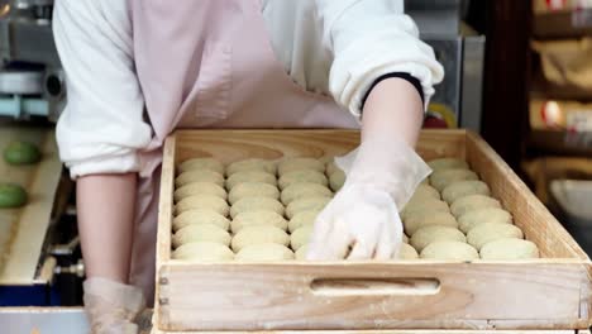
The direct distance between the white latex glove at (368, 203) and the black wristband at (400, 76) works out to 0.7ft.
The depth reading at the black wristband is 6.5ft.
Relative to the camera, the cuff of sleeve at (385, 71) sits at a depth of 6.5ft.
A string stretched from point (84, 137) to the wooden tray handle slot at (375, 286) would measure 2.1ft.
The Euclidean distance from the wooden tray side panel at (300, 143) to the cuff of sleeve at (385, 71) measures 1.3ft.
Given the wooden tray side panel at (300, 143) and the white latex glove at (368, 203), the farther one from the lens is the wooden tray side panel.
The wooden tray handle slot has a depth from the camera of 5.8ft.
